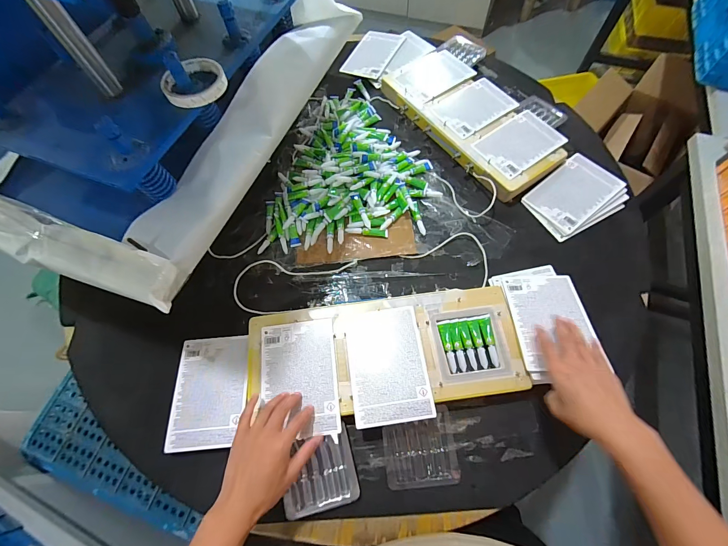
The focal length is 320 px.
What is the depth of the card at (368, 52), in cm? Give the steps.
Edges: (339, 71), (405, 37)
Physical size ≈ 19.5 cm
Size in pixels = √((405 - 339)² + (71 - 37)²) = 74 px
Depth = focal length · physical size / size in pixels = 320 · 19.5 / 74 = 84.3 cm
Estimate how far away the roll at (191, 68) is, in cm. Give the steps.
Edges: (160, 83), (227, 83)
Physical size ≈ 10.1 cm
Size in pixels = 227 - 160 = 67 px
Depth = focal length · physical size / size in pixels = 320 · 10.1 / 67 = 48.2 cm
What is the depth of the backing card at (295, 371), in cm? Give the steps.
Edges: (293, 322), (303, 438)
Physical size ≈ 17.7 cm
Size in pixels = √((303 - 293)² + (438 - 322)²) = 116 px
Depth = focal length · physical size / size in pixels = 320 · 17.7 / 116 = 48.8 cm
